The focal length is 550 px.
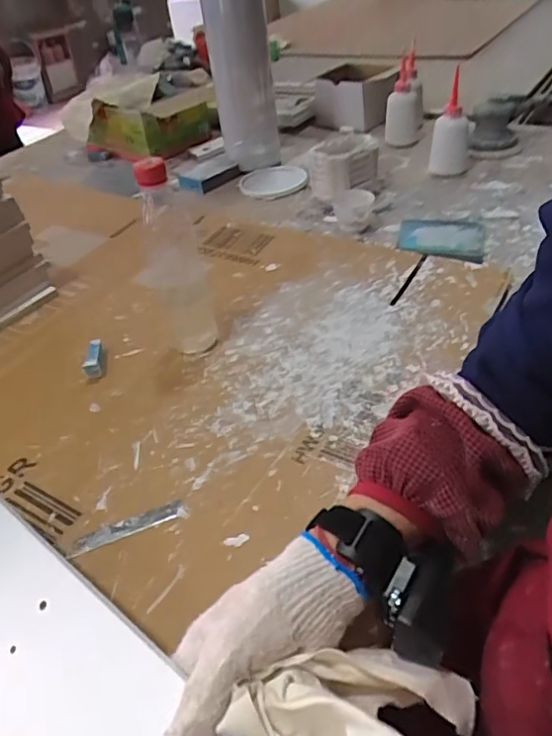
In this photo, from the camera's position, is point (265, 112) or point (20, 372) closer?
point (20, 372)

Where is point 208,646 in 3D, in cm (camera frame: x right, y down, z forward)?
(-3.8, 15.6, 30.9)

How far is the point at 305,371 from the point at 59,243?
58.8cm

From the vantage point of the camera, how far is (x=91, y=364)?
25.22 inches

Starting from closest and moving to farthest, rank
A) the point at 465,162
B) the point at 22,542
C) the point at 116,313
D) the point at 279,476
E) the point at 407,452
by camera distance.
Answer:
1. the point at 407,452
2. the point at 22,542
3. the point at 279,476
4. the point at 116,313
5. the point at 465,162

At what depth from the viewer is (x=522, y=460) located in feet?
1.168

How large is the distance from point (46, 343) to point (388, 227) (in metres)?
0.531

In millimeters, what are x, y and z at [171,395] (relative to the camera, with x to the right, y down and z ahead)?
(-117, 30, 618)

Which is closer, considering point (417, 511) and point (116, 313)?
point (417, 511)

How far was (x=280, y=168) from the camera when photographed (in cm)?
108.0

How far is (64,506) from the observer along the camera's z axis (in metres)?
0.512

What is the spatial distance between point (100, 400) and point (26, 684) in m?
0.315

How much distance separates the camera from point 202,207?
99.6cm

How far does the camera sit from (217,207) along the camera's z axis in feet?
3.253

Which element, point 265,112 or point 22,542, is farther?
point 265,112

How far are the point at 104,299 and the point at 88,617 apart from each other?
52.1 cm

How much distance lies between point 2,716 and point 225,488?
0.759ft

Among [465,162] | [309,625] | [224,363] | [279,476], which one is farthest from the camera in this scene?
[465,162]

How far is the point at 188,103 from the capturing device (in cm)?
122.9

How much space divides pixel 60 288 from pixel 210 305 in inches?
9.51

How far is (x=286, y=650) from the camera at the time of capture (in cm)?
30.9

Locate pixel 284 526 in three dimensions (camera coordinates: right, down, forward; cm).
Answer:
(0.7, 13.6, 47.2)

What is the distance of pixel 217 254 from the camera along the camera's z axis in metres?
0.847
